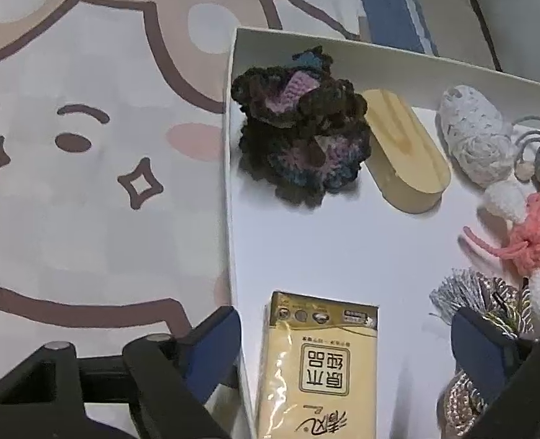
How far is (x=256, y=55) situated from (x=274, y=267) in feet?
0.45

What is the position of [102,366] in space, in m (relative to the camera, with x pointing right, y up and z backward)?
(-0.038, -0.032, -0.095)

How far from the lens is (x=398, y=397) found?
0.23 m

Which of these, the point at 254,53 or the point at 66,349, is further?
the point at 254,53

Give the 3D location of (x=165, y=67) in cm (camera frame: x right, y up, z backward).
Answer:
(-7.7, 10.6, -31.3)

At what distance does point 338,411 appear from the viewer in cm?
19.1

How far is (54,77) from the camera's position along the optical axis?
287mm

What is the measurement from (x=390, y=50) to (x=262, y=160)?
0.13 metres

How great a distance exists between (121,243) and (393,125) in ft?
0.61

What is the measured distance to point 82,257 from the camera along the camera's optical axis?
0.773 feet

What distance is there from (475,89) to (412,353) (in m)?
0.22

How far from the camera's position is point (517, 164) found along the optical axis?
1.081 feet

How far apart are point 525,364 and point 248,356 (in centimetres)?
16.0

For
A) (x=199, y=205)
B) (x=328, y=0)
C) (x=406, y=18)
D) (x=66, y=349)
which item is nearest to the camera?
(x=66, y=349)

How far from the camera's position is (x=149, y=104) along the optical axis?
0.973ft

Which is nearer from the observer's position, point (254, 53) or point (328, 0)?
point (254, 53)

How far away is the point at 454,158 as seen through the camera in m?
0.32

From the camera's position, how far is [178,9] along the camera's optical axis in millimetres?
345

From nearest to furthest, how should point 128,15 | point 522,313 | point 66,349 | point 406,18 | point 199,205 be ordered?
point 66,349
point 522,313
point 199,205
point 128,15
point 406,18

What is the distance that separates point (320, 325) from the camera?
0.21 m

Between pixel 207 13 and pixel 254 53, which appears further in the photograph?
pixel 207 13

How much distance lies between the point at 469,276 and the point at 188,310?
0.16 metres

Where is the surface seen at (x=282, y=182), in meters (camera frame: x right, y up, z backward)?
(0.007, 0.022, -0.279)
